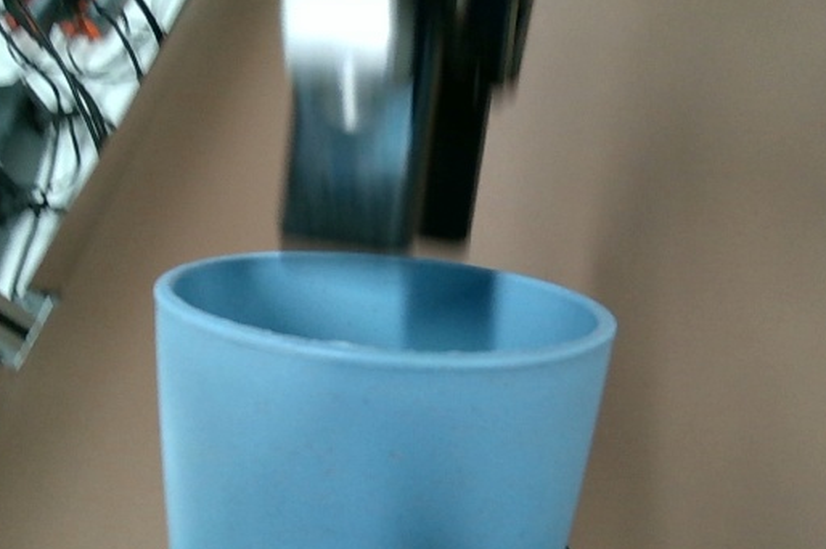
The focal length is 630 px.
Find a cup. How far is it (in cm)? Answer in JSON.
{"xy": [378, 418], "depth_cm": 8.4}
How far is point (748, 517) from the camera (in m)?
0.440
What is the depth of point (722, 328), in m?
0.506
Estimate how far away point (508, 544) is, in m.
0.098
